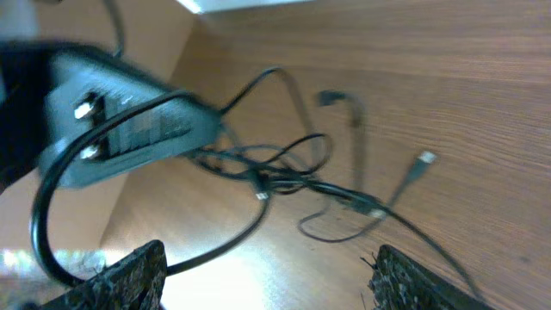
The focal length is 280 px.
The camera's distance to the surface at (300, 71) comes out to 0.55 m.
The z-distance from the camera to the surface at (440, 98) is 0.38 m.
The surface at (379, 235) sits 0.38 m from the camera.
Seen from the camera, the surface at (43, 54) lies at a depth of 0.11 m.
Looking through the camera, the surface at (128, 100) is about 0.13 m away.
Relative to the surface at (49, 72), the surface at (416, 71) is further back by 0.30 m.
